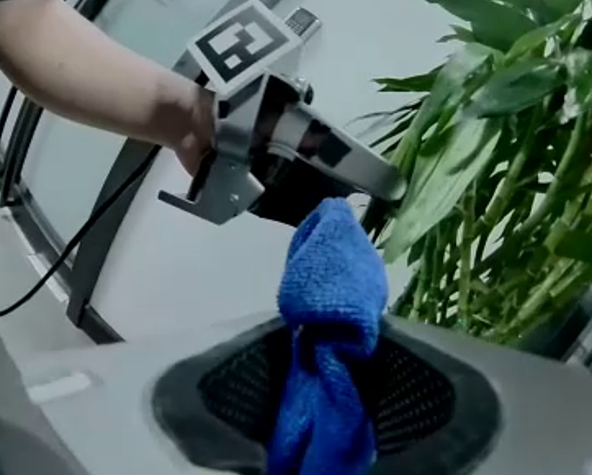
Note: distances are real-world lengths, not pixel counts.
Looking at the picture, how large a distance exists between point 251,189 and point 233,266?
633mm

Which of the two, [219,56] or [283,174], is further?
[283,174]

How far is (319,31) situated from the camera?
0.563 m

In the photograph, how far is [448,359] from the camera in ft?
0.218

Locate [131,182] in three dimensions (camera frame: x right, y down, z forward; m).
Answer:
(-0.566, -0.166, 0.769)

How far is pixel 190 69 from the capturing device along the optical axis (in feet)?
2.180

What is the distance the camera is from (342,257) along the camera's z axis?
8.6 centimetres

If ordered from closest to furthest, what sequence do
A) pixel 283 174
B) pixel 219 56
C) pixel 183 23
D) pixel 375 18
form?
pixel 219 56 < pixel 283 174 < pixel 375 18 < pixel 183 23

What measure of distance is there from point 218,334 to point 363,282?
0.056m

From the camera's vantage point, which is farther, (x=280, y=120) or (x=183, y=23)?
(x=183, y=23)

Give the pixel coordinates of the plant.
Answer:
[543, 135]

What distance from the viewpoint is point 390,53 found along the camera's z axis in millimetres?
548

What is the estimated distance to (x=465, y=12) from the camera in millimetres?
146

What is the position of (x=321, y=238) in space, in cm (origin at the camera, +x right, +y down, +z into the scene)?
(0.9, 0.0, 9.1)

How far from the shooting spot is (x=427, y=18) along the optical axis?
496mm

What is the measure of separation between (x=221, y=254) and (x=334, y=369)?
72.2cm

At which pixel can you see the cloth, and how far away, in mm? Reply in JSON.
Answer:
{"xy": [334, 274], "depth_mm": 83}

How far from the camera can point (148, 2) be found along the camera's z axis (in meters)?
0.647

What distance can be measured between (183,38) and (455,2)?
88.8cm
